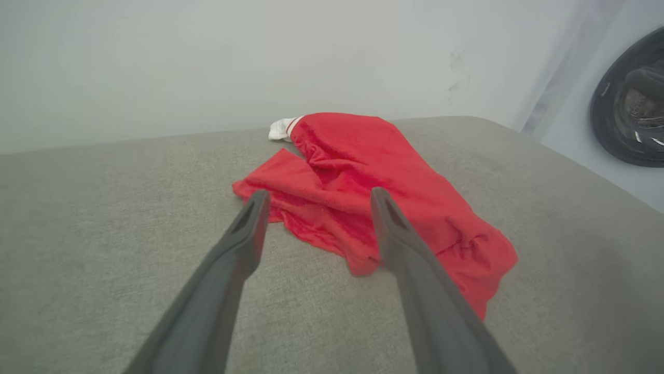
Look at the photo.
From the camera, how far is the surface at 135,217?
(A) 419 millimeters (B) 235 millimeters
(B) 235 millimeters
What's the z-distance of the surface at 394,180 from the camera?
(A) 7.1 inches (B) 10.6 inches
(B) 10.6 inches
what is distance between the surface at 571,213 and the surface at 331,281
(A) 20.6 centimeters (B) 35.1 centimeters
(B) 35.1 centimeters
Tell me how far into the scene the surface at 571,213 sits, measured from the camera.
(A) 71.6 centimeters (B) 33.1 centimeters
(B) 33.1 centimeters
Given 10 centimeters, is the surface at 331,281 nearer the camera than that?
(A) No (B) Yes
(A) No
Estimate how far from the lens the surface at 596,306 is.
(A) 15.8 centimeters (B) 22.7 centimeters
(B) 22.7 centimeters
